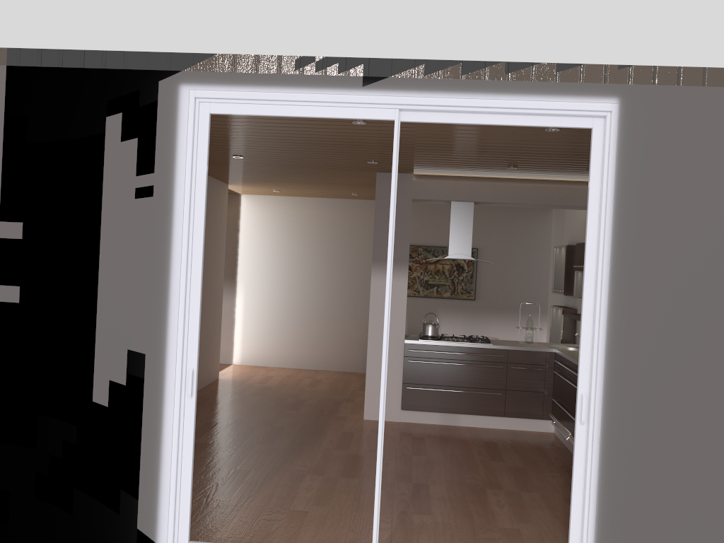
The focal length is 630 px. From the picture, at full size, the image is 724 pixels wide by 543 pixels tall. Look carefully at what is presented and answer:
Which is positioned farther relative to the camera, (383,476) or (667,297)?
(383,476)

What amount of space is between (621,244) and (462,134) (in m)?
1.78

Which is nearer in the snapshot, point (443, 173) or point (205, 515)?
point (205, 515)

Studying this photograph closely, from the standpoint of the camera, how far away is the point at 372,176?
282 inches

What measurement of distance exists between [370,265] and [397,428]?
3666mm

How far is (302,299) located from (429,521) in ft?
19.6

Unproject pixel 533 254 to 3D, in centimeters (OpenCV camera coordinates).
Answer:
(262, -26, 959)

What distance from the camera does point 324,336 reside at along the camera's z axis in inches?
387

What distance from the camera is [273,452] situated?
552cm

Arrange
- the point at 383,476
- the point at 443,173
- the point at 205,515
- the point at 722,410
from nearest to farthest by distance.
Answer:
the point at 722,410 < the point at 205,515 < the point at 383,476 < the point at 443,173

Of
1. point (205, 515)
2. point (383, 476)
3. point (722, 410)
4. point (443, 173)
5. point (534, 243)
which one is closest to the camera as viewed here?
point (722, 410)

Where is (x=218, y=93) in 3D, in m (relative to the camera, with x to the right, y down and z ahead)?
(-0.79, -0.97, 3.44)

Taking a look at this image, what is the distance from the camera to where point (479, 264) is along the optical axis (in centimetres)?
965

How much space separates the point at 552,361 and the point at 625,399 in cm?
341

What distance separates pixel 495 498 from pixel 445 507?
456 millimetres

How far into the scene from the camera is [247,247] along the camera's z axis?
9924mm

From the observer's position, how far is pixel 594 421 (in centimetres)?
330

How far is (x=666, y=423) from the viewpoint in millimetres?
3268

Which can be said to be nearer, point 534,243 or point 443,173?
point 443,173

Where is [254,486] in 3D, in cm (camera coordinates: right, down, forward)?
(-80, 160, 467)

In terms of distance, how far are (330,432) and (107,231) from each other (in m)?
3.50

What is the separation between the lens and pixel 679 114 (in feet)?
10.7

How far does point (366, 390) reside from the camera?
685cm
